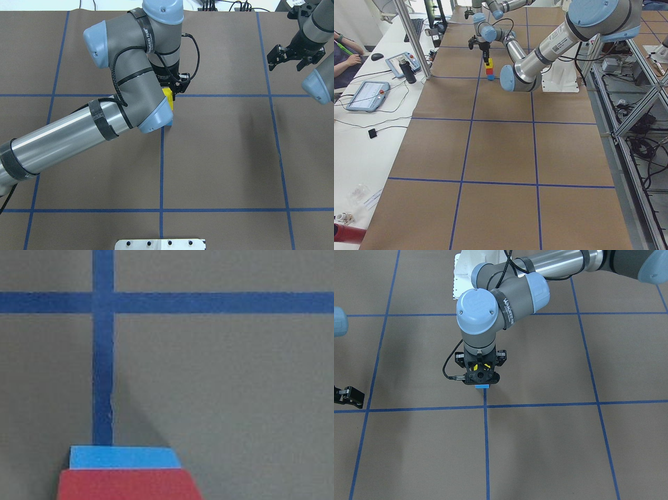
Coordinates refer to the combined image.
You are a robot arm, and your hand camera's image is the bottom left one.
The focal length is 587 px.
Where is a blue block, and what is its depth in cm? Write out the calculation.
Position in the image: (124, 457)
Edge pixels: (70, 457), (176, 457)
Size in the image = 176 - 70 = 106 px
Physical size ≈ 4.9 cm
Depth = focal length × physical size / size in the image = 587 × 4.9 / 106 = 27.1 cm
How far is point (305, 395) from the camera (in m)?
0.281
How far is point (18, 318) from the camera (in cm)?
27.6
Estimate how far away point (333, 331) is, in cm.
27.7
